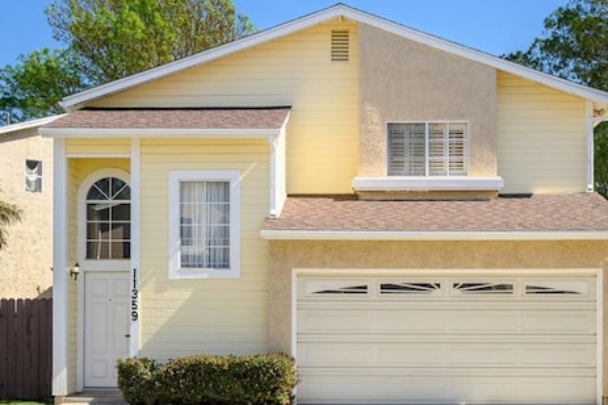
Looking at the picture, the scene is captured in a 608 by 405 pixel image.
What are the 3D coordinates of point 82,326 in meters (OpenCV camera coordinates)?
(-3.95, 2.21, 14.66)

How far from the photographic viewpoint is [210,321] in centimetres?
1381

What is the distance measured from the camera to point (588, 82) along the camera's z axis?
27236mm

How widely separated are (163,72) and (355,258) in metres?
5.15

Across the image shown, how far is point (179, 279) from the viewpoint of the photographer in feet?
45.4

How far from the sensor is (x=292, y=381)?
1314 centimetres

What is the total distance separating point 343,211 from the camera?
47.1 ft

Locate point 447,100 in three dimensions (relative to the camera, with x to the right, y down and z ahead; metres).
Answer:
(2.71, -1.93, 15.22)

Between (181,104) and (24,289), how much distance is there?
987cm

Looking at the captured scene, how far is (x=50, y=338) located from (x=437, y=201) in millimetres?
7451

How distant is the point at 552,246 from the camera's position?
13593 mm

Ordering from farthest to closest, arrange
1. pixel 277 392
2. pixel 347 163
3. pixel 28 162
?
1. pixel 28 162
2. pixel 347 163
3. pixel 277 392

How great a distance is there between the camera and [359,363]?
13.8 m

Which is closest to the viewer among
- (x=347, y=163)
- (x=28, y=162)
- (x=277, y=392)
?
(x=277, y=392)

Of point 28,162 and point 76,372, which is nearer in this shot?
point 76,372

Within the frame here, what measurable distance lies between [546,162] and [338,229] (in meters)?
4.66

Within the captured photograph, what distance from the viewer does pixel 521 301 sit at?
1373 cm

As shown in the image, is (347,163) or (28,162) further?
(28,162)

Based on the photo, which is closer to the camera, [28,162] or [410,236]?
[410,236]

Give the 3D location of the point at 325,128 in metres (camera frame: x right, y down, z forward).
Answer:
(0.40, -1.41, 15.44)

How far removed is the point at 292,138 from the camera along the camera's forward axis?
50.6ft

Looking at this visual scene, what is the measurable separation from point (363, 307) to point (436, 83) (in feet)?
14.8

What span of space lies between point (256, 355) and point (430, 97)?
18.9 ft
